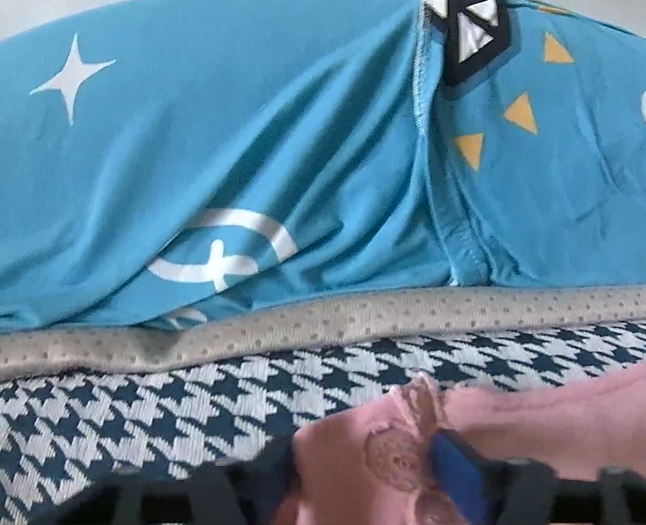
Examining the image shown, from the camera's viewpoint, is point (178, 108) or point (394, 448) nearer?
point (394, 448)

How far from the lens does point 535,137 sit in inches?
8.53

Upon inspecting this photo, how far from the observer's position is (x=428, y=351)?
0.20 metres

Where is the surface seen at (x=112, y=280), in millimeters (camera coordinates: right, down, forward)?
(-111, 6, 219)

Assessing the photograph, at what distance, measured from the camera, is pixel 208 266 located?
0.719 feet

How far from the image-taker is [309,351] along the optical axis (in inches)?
8.27

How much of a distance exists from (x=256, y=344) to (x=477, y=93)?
165 mm

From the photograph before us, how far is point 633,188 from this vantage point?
226mm

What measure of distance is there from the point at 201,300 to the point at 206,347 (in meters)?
0.03

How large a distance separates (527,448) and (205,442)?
12.6 cm

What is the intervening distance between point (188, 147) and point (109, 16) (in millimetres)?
97

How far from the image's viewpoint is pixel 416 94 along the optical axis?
0.21m

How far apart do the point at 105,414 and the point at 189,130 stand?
0.14 m

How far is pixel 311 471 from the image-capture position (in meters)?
0.13

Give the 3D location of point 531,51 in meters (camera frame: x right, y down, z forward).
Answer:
(0.108, -0.120, 0.208)

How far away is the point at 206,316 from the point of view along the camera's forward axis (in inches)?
8.87

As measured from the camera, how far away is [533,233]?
0.751 feet

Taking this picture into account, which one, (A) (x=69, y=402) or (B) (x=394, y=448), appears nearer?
(B) (x=394, y=448)

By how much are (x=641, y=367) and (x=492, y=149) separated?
0.14 m

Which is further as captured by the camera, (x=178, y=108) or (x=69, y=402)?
(x=178, y=108)

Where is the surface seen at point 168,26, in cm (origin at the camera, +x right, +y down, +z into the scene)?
(-8.1, -12.4, 20.0)

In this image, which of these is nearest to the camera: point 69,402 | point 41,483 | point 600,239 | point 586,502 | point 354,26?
point 586,502

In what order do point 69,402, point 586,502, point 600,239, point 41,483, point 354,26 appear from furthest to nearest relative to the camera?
point 600,239
point 354,26
point 69,402
point 41,483
point 586,502
